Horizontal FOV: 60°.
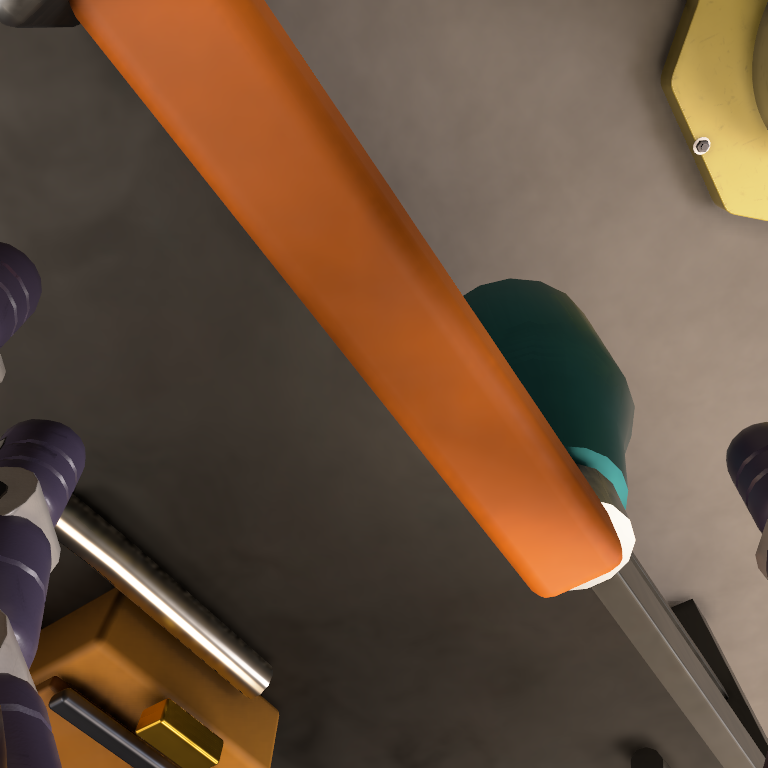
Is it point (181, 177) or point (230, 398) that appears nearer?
point (181, 177)

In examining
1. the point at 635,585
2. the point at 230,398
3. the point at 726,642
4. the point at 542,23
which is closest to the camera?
the point at 230,398

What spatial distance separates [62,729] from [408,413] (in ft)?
1.062

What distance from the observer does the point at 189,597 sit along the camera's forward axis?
370 millimetres

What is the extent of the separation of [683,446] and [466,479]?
1318mm

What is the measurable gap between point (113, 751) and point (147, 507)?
0.432ft

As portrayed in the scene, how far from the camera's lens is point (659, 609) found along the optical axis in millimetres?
439

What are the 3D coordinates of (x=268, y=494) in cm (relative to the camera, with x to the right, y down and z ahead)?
(-6.0, 5.7, 34.4)

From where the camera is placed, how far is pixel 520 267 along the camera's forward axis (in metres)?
1.164

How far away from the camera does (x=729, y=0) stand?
0.927 metres

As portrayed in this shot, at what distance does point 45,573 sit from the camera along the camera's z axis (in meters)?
0.169

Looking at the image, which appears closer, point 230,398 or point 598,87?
point 230,398

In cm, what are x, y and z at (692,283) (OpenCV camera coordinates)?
(54.6, -17.8, 117.3)

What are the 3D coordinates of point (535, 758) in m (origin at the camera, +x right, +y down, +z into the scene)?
(0.102, 0.253, 0.448)

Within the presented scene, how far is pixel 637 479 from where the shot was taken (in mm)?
1379

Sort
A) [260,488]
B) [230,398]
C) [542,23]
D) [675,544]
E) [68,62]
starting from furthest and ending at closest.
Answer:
[675,544], [542,23], [260,488], [230,398], [68,62]

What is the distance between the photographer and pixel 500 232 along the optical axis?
3.724ft

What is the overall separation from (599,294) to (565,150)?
0.263m

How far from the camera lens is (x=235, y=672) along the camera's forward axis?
1.247ft

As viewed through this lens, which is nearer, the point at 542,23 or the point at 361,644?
the point at 361,644

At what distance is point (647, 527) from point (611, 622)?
1156mm

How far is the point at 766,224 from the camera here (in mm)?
1121

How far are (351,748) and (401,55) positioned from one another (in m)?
0.933
